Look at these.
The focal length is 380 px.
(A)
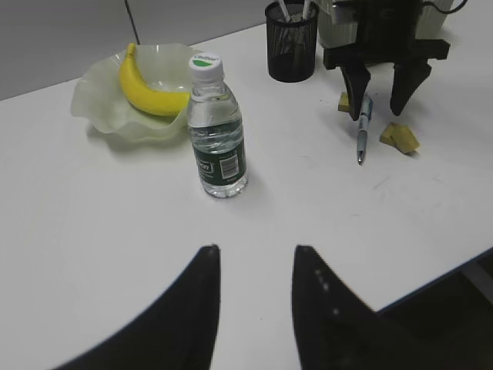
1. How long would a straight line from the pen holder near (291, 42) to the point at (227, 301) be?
Looks like 38.2 cm.
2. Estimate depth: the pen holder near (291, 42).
Roughly 56.4 cm from the viewpoint.
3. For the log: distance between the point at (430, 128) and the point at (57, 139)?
I get 52.4 cm.
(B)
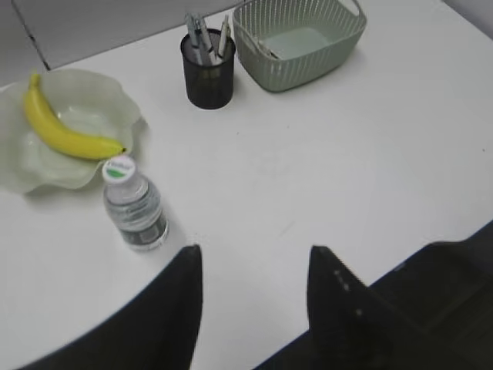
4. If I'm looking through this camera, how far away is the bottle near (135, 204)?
It's 39.3 cm away.
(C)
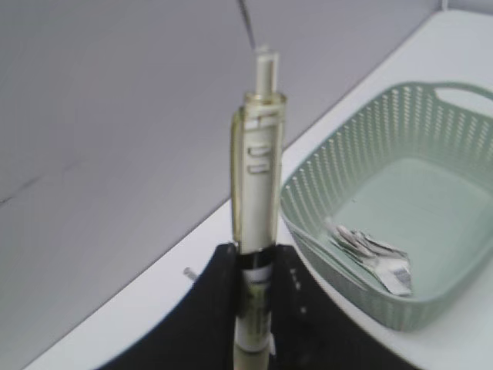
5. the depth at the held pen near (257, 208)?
About 10.3 cm from the camera.
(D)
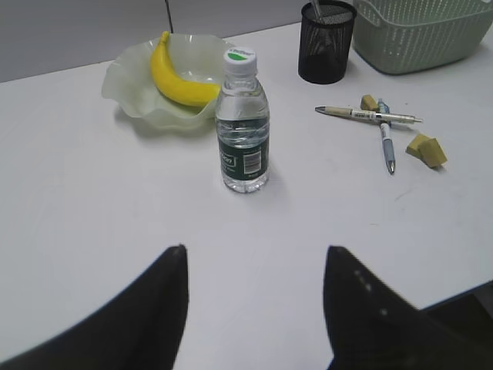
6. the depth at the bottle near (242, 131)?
That's 38.4 cm.
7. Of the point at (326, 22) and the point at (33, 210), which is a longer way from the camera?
I think the point at (326, 22).
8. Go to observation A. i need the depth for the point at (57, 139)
Approximately 55.5 cm.
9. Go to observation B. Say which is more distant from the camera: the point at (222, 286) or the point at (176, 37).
My answer is the point at (176, 37).
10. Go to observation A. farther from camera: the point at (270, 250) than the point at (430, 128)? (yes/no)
no
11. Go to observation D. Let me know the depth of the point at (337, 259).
The camera is 10.6 cm from the point at (337, 259).
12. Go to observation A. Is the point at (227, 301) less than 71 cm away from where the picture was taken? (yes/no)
yes
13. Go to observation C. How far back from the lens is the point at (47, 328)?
Estimated at 35.6 cm.
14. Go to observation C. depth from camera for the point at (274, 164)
Estimated at 10.0 cm.
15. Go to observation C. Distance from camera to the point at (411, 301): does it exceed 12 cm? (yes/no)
yes
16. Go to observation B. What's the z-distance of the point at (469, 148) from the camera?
Maybe 61.7 cm.
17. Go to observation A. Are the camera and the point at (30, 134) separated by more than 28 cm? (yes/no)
yes
